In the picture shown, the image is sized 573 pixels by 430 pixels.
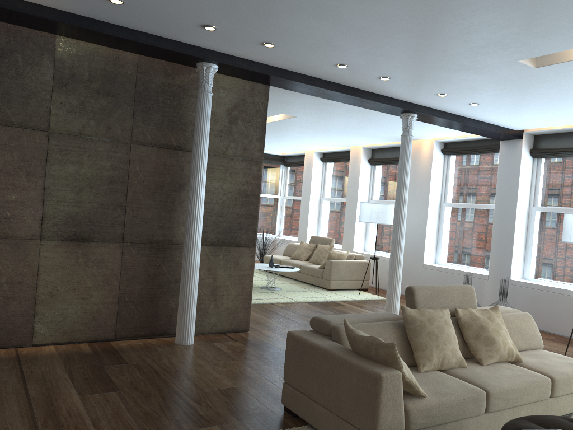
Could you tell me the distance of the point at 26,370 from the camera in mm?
4016

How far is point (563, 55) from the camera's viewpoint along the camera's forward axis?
14.6ft

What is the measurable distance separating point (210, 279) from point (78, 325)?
4.65ft

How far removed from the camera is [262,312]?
702 centimetres

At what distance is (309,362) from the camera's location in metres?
3.38

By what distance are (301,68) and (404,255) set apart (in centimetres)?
546

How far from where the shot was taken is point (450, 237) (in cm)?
926

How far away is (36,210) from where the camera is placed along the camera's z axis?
15.0 ft

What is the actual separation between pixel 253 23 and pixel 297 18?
407 millimetres

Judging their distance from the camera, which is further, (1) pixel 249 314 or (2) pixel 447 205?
(2) pixel 447 205

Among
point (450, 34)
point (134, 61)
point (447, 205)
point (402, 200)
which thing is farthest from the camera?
point (447, 205)

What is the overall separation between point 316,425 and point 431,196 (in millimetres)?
6823

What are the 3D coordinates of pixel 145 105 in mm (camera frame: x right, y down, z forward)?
(-1440, -1115, 5057)

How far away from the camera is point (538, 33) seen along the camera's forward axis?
3855mm

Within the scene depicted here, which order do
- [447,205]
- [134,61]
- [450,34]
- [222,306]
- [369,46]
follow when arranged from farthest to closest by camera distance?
[447,205]
[222,306]
[134,61]
[369,46]
[450,34]

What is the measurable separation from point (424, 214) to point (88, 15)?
690 centimetres

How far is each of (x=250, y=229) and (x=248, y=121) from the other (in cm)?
124

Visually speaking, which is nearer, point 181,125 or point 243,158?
point 181,125

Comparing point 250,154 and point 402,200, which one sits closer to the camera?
point 250,154

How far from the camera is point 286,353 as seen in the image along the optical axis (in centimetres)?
363

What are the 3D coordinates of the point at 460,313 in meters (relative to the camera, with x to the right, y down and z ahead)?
(1.43, 0.81, 4.08)

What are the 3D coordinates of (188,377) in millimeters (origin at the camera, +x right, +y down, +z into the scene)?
(-823, 1362, 4159)

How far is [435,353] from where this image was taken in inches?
142
